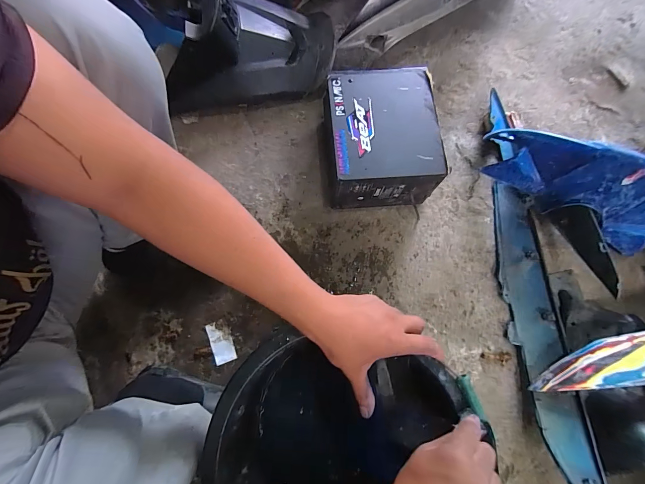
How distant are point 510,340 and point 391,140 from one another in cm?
48.3

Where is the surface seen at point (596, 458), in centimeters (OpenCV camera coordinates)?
(47.6, 37.7, 51.5)

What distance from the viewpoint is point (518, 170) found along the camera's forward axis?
0.633m

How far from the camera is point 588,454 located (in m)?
0.520

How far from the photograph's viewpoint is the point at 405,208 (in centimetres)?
70.2

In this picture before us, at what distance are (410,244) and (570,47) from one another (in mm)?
758

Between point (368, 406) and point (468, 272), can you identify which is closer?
point (368, 406)

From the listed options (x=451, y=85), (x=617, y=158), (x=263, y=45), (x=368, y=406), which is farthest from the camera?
(x=451, y=85)

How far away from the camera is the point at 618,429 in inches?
21.49

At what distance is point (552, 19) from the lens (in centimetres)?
86.2

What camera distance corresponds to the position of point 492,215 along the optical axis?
702 millimetres

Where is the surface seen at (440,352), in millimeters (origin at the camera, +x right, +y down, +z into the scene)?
(142, 133, 356)

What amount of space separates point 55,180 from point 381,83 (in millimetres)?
581

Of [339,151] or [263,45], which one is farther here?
[263,45]

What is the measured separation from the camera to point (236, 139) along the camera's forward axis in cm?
73.4

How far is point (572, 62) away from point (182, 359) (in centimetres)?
124.8

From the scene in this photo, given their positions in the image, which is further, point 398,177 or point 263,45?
point 263,45

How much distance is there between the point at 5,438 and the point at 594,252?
87.8 centimetres

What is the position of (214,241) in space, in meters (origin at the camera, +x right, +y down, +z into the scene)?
(-0.100, -0.001, 0.275)

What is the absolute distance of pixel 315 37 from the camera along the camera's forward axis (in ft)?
2.393

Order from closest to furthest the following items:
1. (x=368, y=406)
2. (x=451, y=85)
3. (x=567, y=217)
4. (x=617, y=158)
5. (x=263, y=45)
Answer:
(x=368, y=406) → (x=617, y=158) → (x=567, y=217) → (x=263, y=45) → (x=451, y=85)

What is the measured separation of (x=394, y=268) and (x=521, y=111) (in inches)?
22.09

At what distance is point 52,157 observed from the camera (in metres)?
0.202
